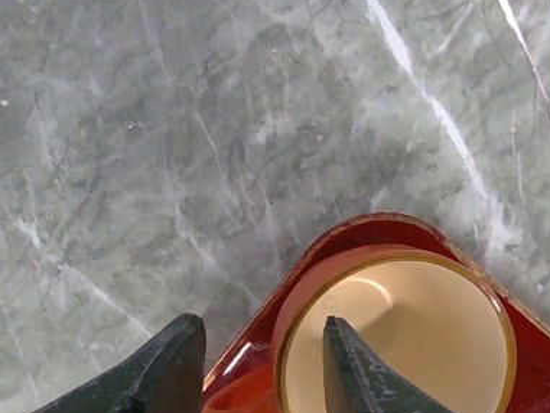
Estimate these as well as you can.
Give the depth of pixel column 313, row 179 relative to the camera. Looks like 0.207 metres.
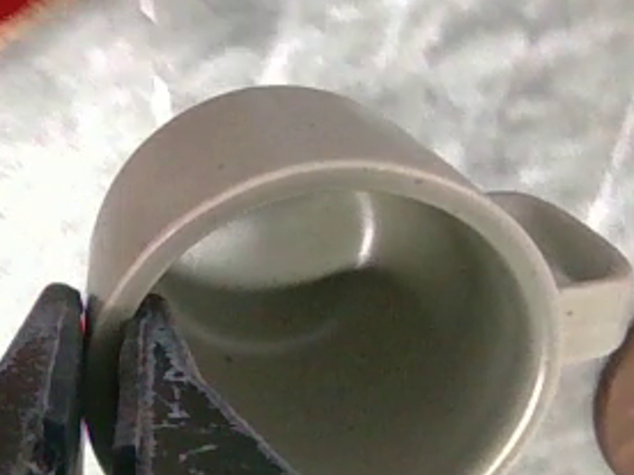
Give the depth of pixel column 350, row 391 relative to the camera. Looks like 0.168 metres.
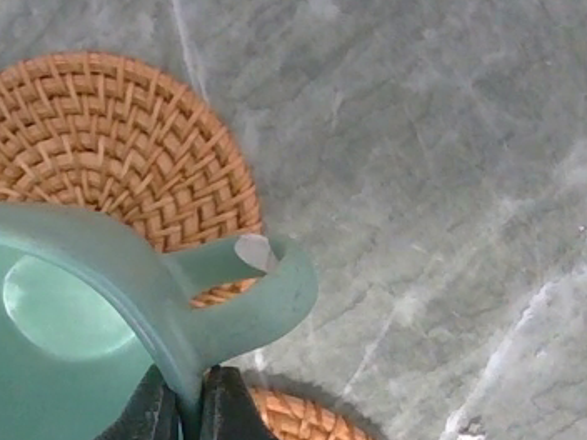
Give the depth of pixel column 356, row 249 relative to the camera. Looks like 0.192 metres.
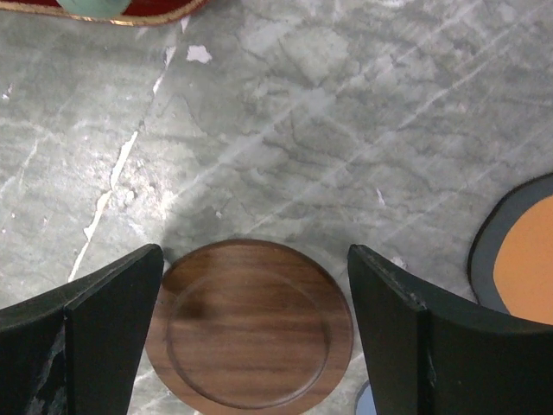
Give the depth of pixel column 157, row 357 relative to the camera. Looks like 0.165 metres.
